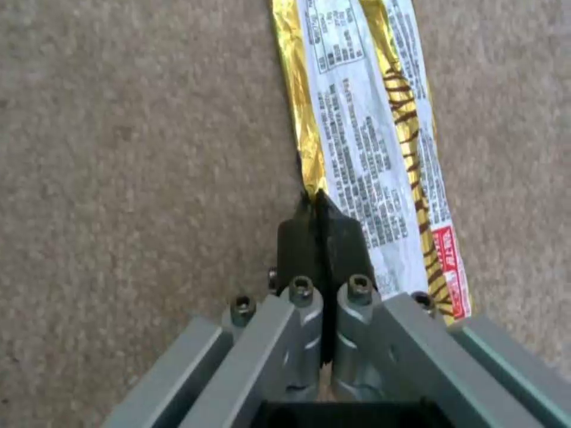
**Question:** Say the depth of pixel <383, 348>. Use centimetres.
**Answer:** 8.1 cm

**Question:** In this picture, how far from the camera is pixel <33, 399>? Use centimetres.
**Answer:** 9.9 cm

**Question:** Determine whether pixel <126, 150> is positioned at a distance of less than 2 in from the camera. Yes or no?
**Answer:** No

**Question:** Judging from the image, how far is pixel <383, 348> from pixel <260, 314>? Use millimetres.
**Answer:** 35 mm

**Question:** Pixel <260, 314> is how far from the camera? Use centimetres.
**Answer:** 7.9 cm

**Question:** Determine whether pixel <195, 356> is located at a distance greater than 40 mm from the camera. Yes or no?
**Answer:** Yes

